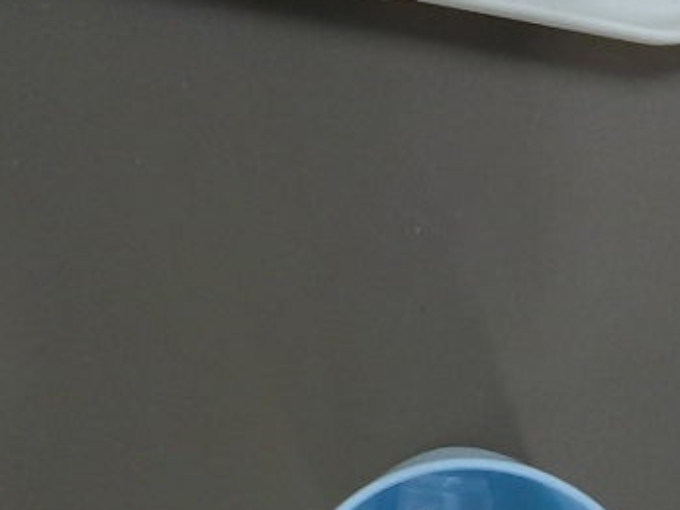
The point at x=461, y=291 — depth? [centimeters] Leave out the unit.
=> 25.7
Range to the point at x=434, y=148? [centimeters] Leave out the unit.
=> 26.1
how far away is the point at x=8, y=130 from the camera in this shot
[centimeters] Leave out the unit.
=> 27.4
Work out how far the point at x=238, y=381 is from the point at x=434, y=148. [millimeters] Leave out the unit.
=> 87
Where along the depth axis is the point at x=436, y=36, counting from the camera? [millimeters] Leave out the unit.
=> 263
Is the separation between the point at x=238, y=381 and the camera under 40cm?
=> Yes.
